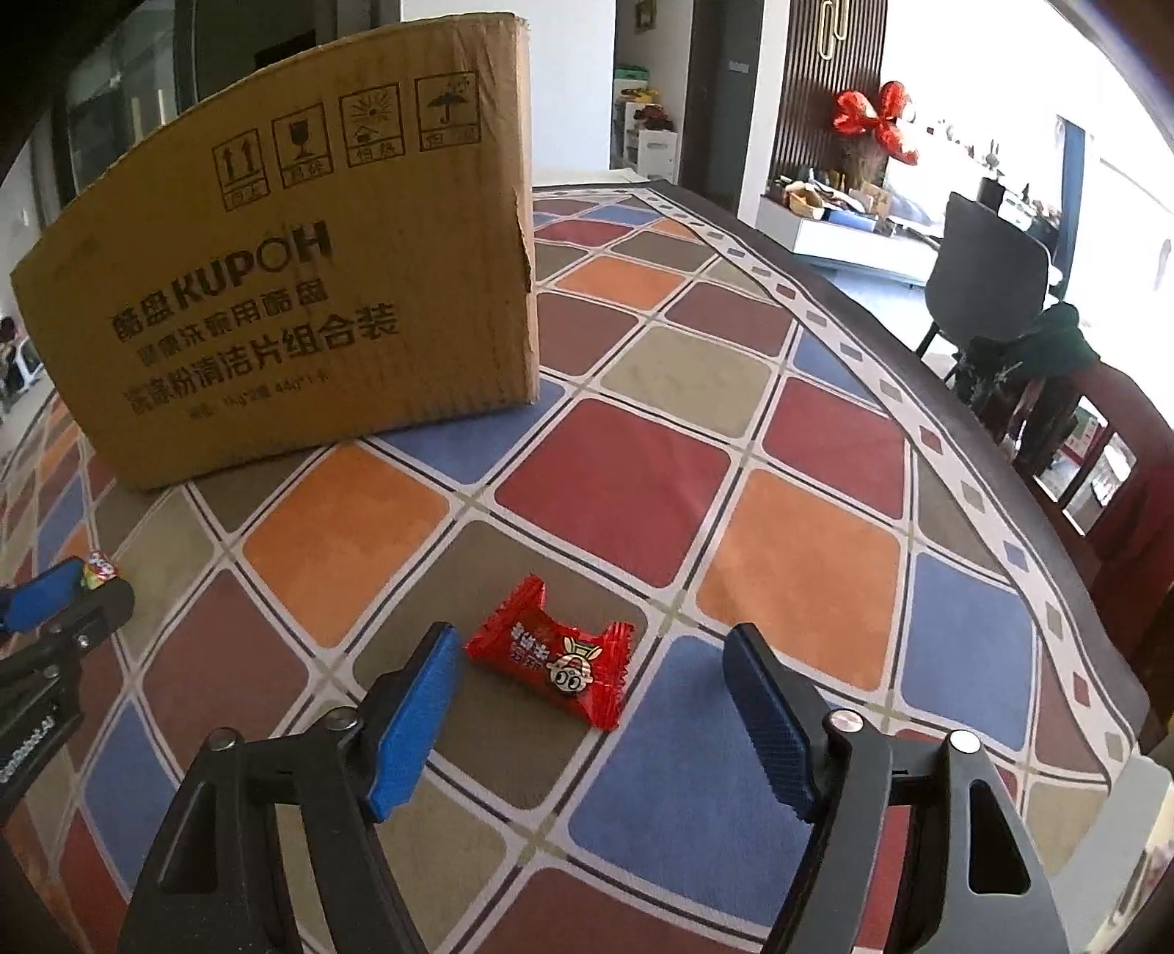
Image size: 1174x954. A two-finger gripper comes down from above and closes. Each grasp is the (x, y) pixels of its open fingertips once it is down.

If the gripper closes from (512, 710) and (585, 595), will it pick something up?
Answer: Yes

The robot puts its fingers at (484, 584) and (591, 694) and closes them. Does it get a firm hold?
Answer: No

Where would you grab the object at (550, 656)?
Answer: [[509, 724], [590, 587]]

